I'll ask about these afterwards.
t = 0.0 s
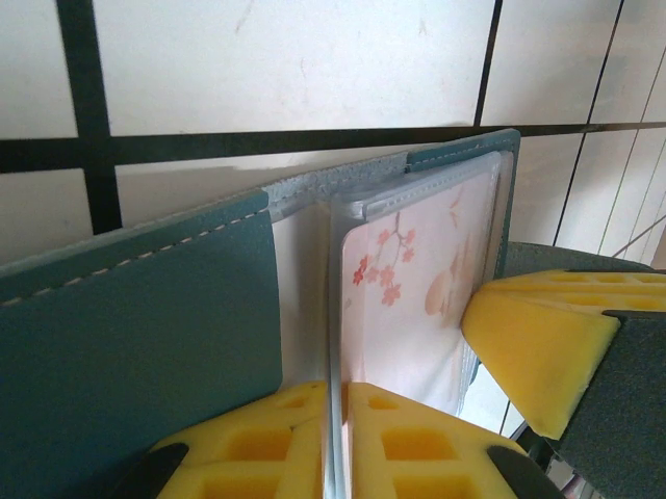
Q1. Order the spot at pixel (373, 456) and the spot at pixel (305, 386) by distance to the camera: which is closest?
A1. The nearer one is the spot at pixel (373, 456).

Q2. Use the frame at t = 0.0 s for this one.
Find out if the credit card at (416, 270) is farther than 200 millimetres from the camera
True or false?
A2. false

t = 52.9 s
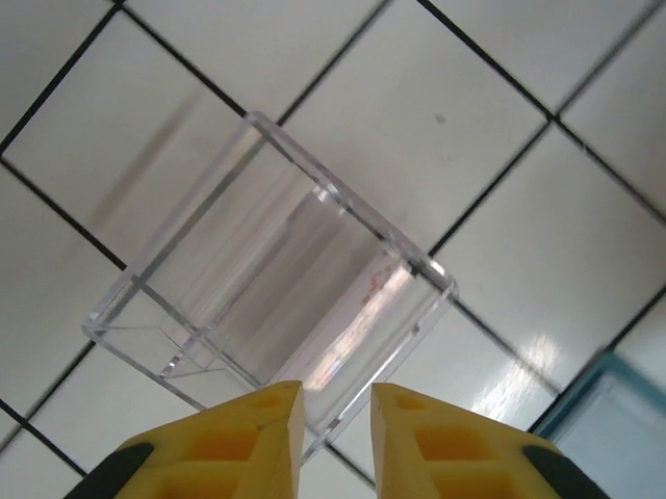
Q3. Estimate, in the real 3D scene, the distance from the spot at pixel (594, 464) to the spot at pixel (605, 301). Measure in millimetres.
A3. approx 82 millimetres

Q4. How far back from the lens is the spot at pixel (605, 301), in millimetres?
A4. It's 206 millimetres away.

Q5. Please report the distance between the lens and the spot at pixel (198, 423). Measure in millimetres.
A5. The camera is 70 millimetres from the spot at pixel (198, 423).

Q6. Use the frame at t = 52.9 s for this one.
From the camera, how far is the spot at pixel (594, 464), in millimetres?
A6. About 205 millimetres.

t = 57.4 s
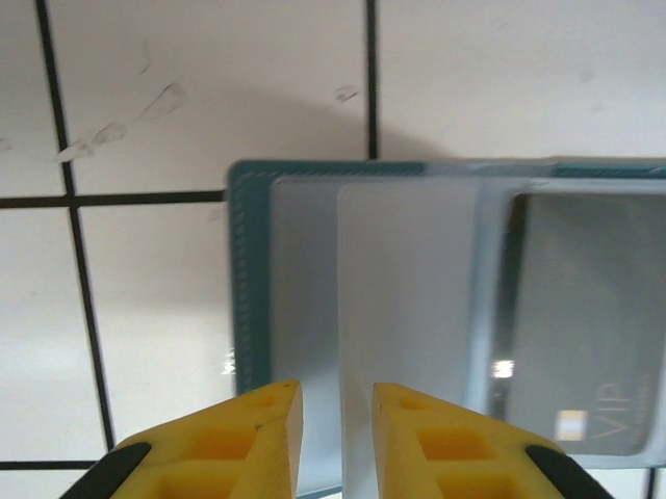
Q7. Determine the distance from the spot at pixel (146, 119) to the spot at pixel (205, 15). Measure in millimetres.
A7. ~36 millimetres

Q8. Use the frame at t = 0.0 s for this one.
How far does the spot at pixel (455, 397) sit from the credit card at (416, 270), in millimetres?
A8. Estimated: 78 millimetres.

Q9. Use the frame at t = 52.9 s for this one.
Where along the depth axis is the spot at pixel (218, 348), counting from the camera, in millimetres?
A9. About 212 millimetres from the camera.

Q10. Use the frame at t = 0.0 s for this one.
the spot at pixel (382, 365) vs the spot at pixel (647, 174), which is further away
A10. That would be the spot at pixel (647, 174).

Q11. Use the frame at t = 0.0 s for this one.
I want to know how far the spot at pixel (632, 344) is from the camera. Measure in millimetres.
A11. Close to 90 millimetres.

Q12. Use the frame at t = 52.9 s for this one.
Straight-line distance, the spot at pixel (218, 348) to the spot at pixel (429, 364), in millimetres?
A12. My estimate is 109 millimetres.

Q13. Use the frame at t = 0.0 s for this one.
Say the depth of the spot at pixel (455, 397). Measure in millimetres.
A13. It's about 157 millimetres away.

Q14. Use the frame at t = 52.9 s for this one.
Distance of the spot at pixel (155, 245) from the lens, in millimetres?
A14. Looks like 210 millimetres.

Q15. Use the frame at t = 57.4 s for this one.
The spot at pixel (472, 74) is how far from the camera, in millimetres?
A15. Somewhere near 124 millimetres.

